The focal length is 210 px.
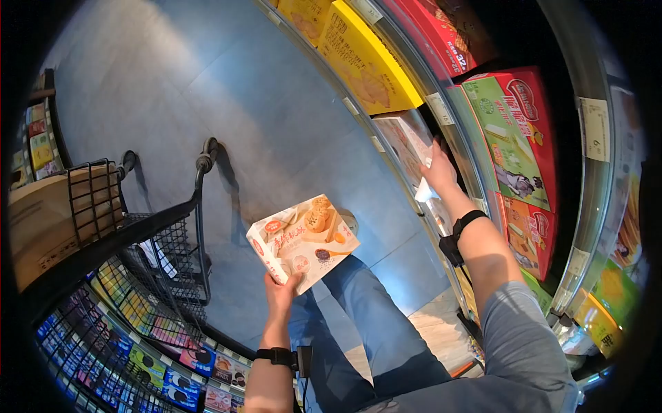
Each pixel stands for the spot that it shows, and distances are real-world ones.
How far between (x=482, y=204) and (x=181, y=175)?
1.034 meters

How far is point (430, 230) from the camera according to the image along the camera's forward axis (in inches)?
34.68

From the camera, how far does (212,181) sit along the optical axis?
0.781m

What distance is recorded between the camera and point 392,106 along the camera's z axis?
1.444ft

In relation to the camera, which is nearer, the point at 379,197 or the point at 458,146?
the point at 458,146

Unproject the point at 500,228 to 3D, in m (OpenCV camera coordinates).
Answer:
(0.401, 0.046, 0.388)

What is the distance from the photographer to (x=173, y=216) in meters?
0.447

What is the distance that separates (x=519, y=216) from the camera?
0.987ft

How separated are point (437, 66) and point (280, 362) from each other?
57.3 cm

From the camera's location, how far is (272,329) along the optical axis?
0.357m

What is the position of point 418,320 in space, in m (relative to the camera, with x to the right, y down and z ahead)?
(0.712, 0.918, 1.479)

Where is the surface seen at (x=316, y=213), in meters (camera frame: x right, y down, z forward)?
(-0.045, 0.010, 0.605)

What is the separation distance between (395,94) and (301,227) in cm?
39.0

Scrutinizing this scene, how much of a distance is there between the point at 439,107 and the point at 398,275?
3.544 ft

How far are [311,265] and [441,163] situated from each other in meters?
0.390

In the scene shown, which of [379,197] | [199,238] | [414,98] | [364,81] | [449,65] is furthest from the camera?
[379,197]

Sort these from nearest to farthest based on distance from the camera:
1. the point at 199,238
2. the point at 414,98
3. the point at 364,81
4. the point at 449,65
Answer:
the point at 449,65
the point at 414,98
the point at 364,81
the point at 199,238

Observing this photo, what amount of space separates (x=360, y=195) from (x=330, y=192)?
5.36 inches

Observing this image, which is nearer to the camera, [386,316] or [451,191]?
[451,191]

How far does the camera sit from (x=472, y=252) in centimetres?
29.6

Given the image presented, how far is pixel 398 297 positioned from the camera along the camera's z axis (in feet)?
4.327

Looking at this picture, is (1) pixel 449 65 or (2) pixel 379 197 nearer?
(1) pixel 449 65

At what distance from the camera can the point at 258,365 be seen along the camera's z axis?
0.284 metres
